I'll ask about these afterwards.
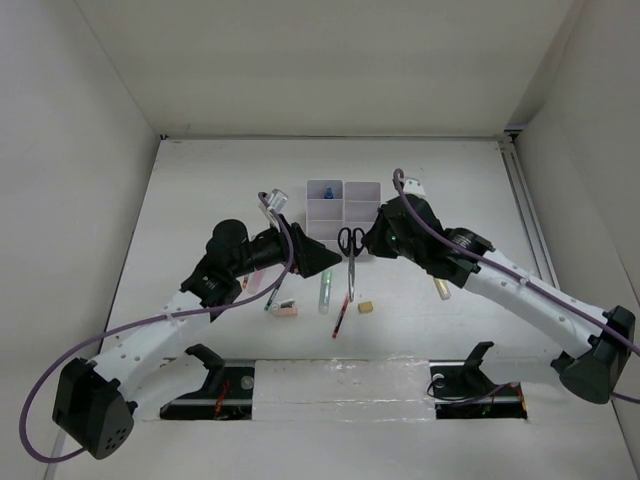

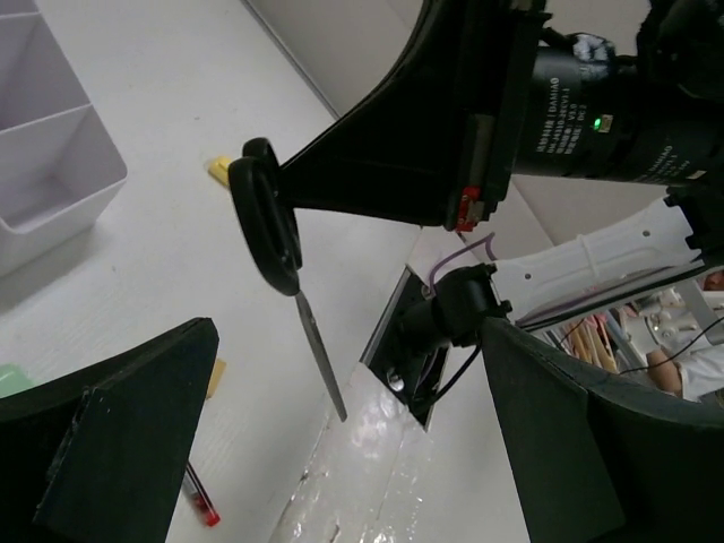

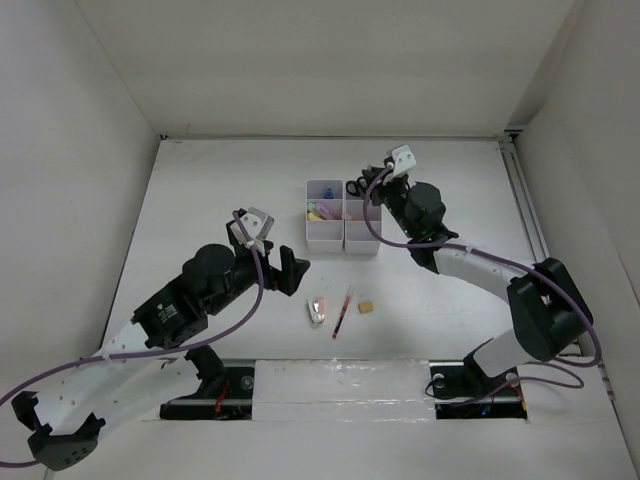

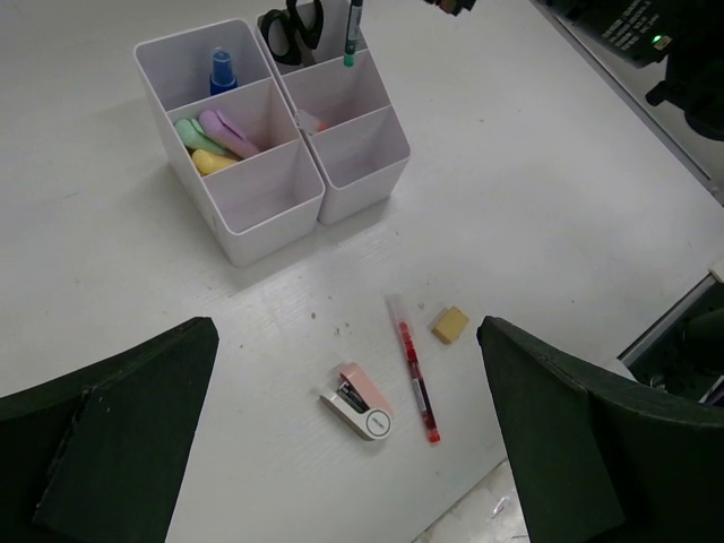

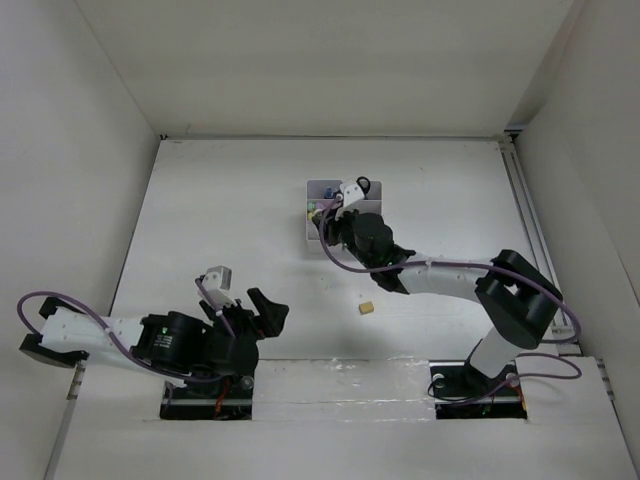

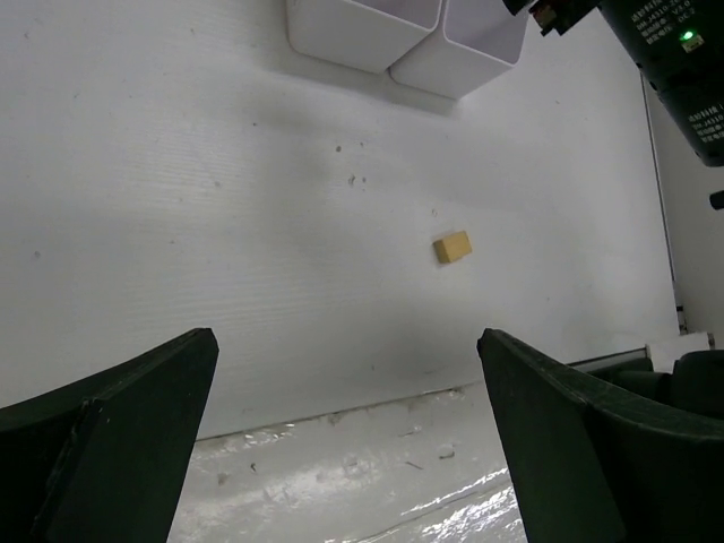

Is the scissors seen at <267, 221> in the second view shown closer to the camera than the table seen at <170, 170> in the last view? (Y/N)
Y
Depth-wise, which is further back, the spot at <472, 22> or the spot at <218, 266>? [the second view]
the spot at <218, 266>
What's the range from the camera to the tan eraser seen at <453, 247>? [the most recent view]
39.9cm
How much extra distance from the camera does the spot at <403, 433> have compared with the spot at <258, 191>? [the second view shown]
35.4cm
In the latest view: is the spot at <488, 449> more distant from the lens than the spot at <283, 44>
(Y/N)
Y
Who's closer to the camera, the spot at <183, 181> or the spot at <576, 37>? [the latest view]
the spot at <183, 181>
